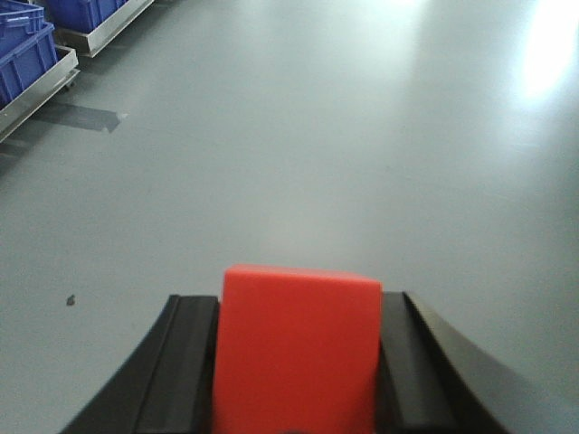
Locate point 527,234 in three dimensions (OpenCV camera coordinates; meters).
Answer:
(0.728, 0.103, 1.373)

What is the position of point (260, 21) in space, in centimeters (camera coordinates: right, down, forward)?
(-15.7, -97.2, 242.1)

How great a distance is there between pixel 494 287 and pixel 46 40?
5.678 ft

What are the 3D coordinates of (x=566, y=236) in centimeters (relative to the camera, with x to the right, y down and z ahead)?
(83.9, 10.8, 136.2)

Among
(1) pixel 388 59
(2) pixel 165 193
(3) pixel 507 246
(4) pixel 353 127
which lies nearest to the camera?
(3) pixel 507 246

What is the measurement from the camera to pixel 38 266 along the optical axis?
4.444 feet

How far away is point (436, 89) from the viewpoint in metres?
1.915

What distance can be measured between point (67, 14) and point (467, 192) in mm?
1739

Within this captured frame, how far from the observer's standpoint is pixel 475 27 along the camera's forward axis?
7.437ft

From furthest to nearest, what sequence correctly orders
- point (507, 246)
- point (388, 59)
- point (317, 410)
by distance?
point (388, 59)
point (507, 246)
point (317, 410)

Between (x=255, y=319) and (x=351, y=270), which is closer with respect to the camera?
(x=255, y=319)

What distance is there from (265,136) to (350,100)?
41.8 centimetres

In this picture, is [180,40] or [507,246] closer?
[507,246]

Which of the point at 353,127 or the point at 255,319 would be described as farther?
the point at 353,127

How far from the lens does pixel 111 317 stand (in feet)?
4.031

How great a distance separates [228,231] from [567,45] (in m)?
1.850

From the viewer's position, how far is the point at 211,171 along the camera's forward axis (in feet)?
5.298

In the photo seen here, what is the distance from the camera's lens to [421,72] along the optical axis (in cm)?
200.2

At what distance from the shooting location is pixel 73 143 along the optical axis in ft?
5.768

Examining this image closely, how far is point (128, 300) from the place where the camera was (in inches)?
49.68

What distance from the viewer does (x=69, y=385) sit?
1106 millimetres

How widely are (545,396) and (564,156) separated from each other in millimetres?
1790

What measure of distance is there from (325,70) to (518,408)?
2.081 meters
